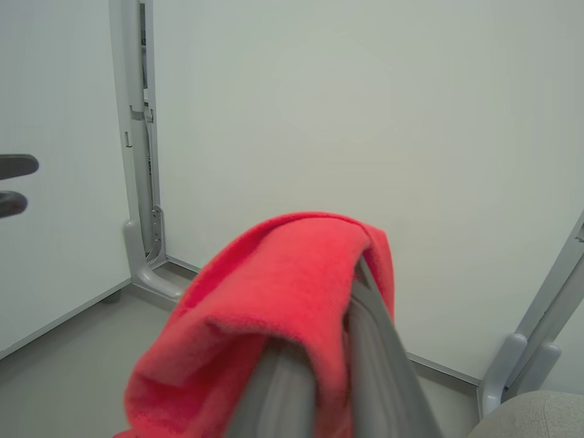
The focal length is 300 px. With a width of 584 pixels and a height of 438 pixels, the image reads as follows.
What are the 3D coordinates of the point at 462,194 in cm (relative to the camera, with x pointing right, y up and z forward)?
(32.9, 4.6, 54.4)

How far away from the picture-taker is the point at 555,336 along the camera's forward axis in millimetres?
545

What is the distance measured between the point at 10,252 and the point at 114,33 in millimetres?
464

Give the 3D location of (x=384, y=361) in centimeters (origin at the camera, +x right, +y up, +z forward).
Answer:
(1.9, -2.9, 5.9)

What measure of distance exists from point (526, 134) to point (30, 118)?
0.857m

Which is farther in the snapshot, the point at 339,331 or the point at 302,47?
the point at 302,47

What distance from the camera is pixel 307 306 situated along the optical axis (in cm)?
7.0

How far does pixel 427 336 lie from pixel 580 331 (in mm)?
298

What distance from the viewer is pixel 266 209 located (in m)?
0.748

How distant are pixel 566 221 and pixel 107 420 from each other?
37.02 inches

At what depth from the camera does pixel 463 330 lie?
62.6 cm

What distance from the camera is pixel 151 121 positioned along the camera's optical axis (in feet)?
2.612

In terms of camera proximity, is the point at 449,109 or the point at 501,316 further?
the point at 501,316

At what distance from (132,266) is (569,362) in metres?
1.050

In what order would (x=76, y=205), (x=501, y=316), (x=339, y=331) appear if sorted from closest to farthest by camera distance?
(x=339, y=331) → (x=501, y=316) → (x=76, y=205)

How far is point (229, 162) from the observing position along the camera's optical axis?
0.752 meters

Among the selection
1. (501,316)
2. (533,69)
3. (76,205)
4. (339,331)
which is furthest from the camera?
(76,205)

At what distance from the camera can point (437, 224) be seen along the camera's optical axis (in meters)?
0.582

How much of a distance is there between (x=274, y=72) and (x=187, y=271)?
667 millimetres

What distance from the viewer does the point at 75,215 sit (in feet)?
2.177

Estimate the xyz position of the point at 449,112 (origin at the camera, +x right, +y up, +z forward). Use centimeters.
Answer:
(28.4, 19.4, 51.1)

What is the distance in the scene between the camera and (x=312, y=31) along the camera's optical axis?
0.561 metres
